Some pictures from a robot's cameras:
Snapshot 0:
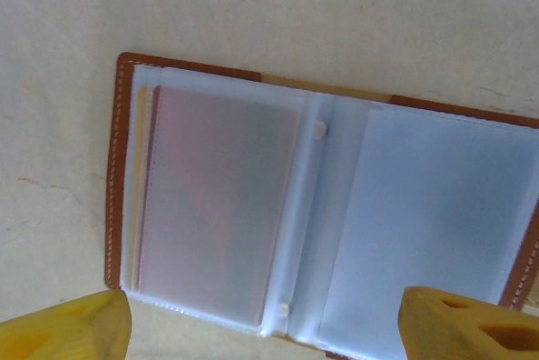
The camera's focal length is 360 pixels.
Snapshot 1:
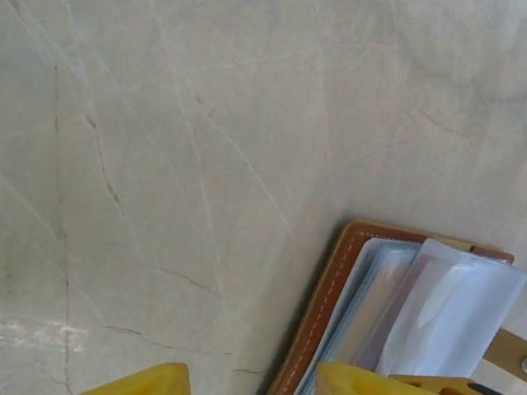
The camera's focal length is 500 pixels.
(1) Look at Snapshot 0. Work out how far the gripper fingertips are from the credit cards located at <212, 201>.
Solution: 57 millimeters
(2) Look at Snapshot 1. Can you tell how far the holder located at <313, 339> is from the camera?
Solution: 156 millimeters
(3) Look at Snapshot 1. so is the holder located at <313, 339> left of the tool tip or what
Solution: nope
